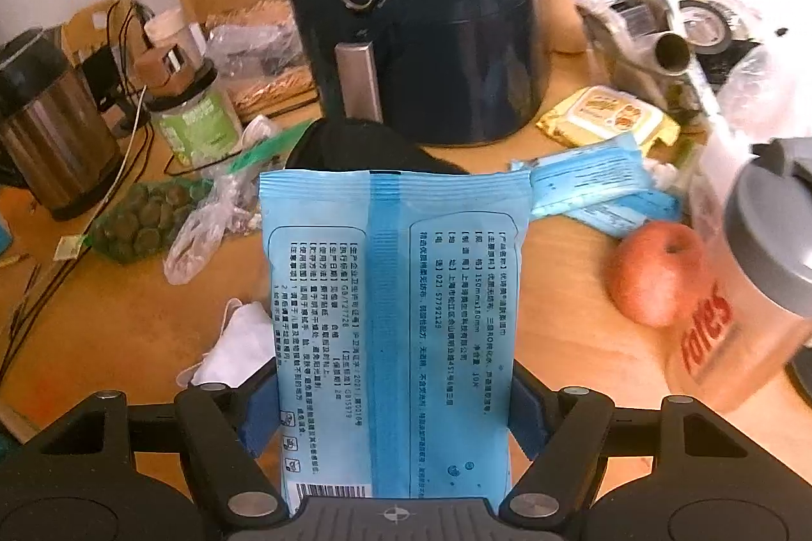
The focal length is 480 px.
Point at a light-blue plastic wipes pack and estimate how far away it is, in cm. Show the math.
Location: (396, 271)
Endpoints: (275, 341), (514, 341)
Size in the image = 514 - 275 = 239 px
True size ≈ 6.2 cm
Depth = focal length · true size / size in the image = 480 · 6.2 / 239 = 12.5 cm
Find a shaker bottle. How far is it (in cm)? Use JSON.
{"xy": [793, 254], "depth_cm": 14.5}
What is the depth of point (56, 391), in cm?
37.1
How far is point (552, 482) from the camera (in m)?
0.067
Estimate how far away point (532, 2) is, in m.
0.393
